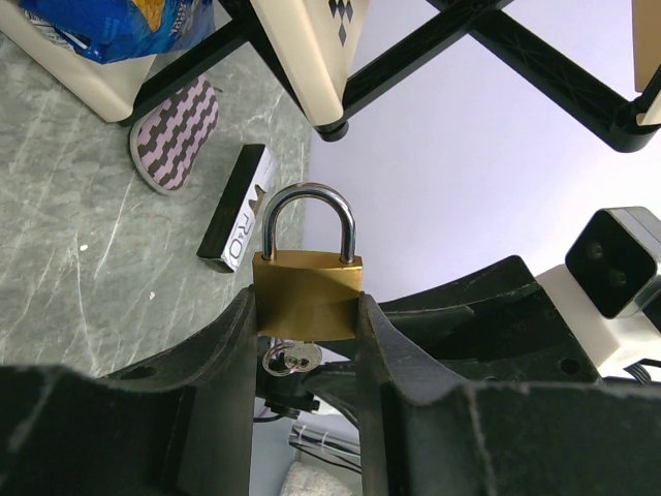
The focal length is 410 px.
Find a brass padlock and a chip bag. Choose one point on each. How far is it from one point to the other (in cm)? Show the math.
Brass padlock: at (306, 289), depth ~ 13.4 cm
Chip bag: at (106, 31), depth ~ 24.9 cm
Difference in the image plane ~ 19.9 cm
Depth difference = 24.9 - 13.4 = 11.5 cm
Total distance = sqrt(difference in the image plane**2 + depth difference**2) = sqrt(19.9**2 + 11.5**2) = 23.0 cm
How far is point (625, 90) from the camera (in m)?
0.674
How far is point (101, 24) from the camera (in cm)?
24.4
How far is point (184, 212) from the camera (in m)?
0.492
